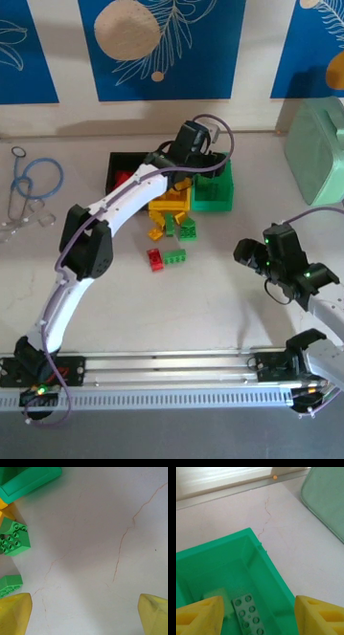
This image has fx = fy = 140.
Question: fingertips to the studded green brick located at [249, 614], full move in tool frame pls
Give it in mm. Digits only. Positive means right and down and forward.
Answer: [-14, +112, +86]

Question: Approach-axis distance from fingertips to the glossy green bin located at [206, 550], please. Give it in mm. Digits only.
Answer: 91

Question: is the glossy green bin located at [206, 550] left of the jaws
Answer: Yep

